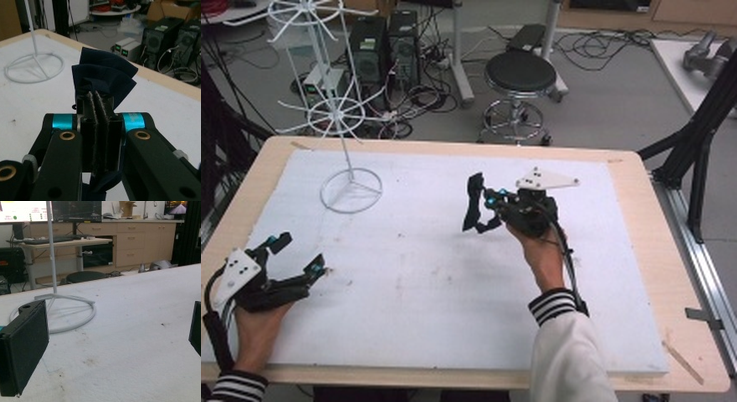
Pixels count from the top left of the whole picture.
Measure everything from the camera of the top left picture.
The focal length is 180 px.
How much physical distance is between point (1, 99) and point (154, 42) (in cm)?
139.1

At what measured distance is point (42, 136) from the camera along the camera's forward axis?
0.080m

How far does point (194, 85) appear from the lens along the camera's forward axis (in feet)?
4.992

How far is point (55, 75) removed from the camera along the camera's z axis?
0.379 metres

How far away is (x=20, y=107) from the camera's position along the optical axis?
30.1 centimetres

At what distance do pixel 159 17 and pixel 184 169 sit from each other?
8.987ft

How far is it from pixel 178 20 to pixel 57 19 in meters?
1.019

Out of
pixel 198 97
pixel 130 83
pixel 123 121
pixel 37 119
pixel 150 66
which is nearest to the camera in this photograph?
pixel 123 121

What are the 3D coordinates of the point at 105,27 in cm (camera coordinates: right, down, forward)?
(5.8, -105.1, 263.7)

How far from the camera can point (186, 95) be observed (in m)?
0.340

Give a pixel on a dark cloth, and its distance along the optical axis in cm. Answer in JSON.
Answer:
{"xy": [104, 80], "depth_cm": 14.0}

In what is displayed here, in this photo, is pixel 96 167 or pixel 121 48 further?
pixel 121 48

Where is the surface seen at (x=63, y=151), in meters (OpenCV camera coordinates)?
(-0.013, 0.017, 0.061)

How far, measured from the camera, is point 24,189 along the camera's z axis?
5.1 cm

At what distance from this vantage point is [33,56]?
43.9 cm

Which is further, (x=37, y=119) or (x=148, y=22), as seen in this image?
(x=148, y=22)

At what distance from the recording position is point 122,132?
0.274 ft

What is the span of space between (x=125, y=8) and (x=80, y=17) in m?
0.777
